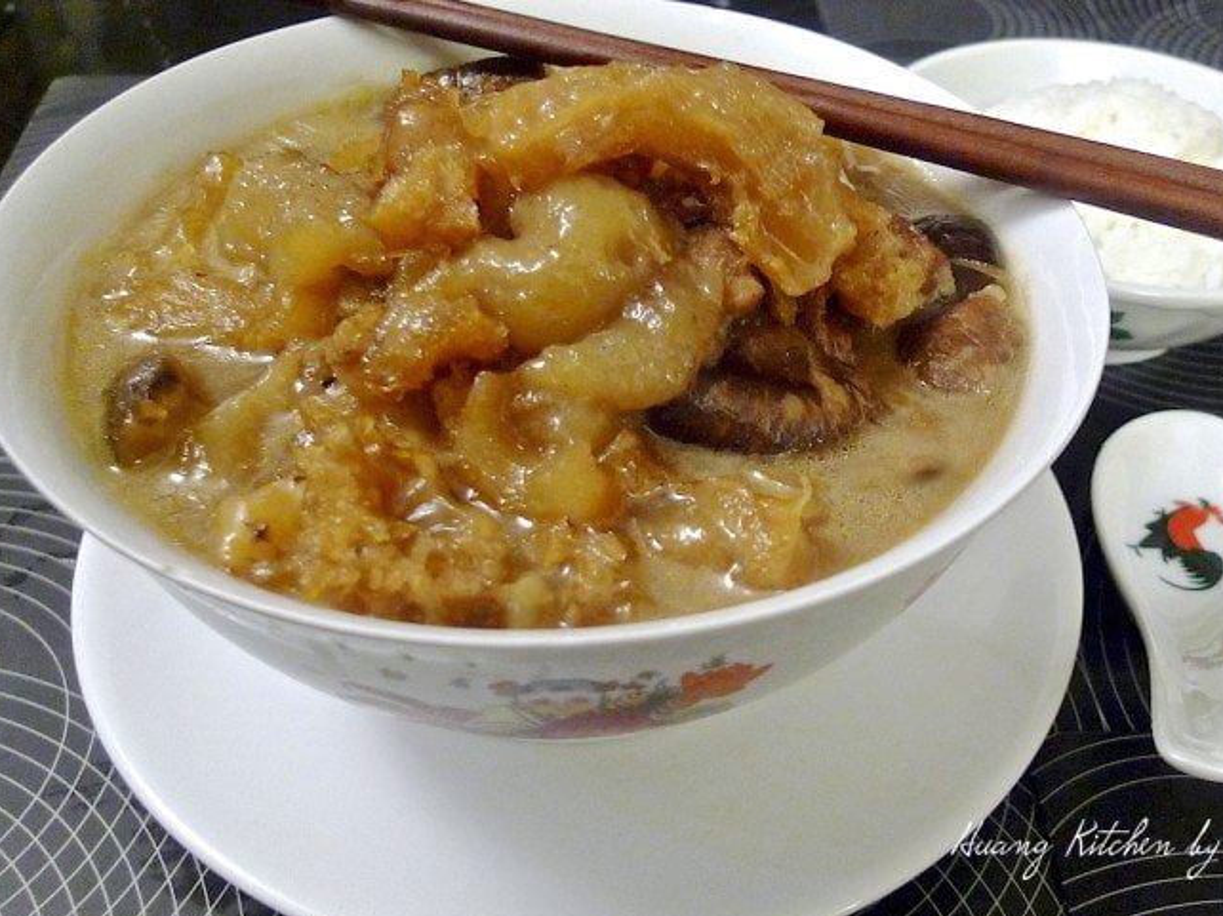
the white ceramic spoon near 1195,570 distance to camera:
0.276 metres.
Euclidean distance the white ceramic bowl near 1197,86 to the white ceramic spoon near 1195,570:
0.193 metres.
